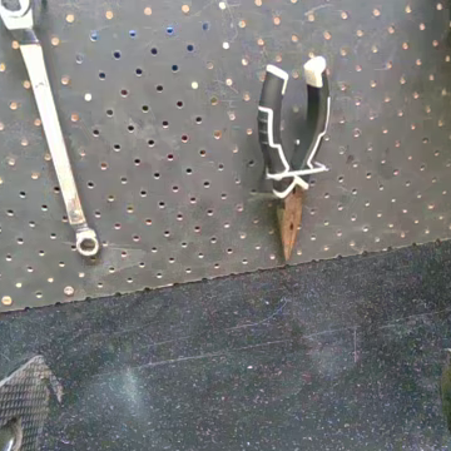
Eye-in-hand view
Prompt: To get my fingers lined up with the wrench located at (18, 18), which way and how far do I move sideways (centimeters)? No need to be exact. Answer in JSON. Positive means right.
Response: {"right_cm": -15}

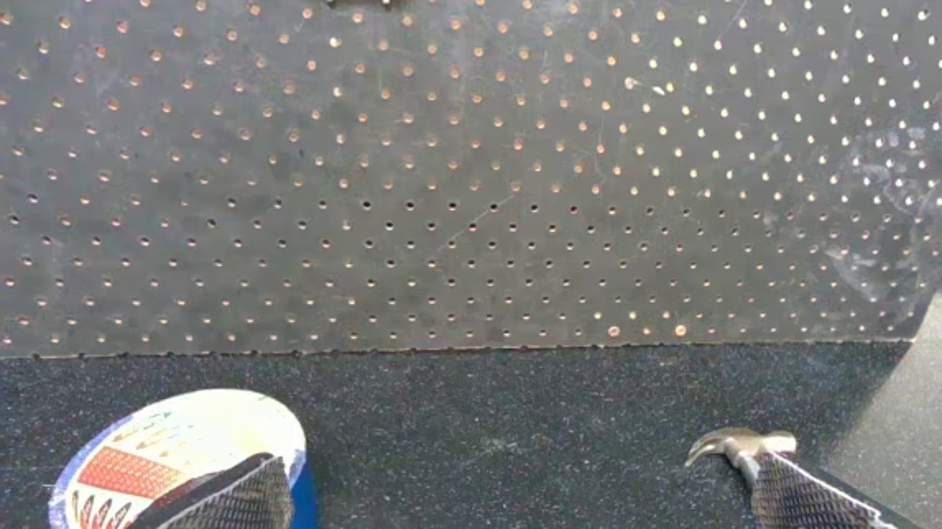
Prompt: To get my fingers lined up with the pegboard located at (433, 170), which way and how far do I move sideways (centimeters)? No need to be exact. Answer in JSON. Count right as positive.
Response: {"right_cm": -6}

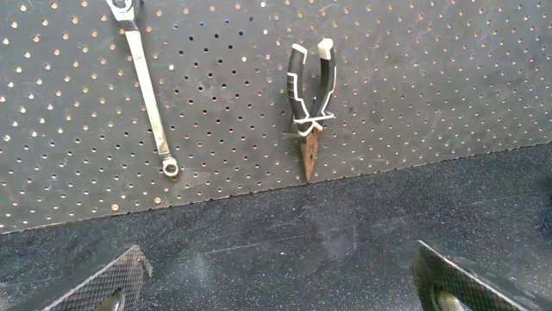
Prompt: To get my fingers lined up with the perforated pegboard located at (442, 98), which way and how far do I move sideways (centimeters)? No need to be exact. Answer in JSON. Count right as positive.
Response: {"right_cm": 20}

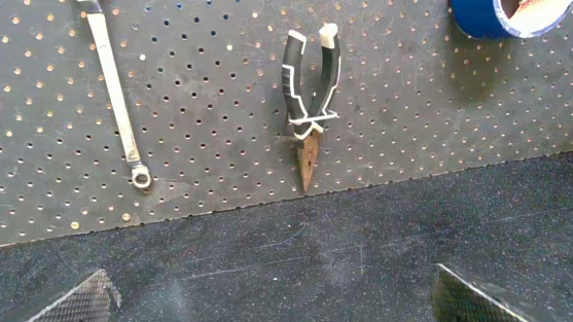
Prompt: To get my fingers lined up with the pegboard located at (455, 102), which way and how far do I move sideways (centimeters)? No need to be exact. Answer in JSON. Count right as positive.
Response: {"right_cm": 19}

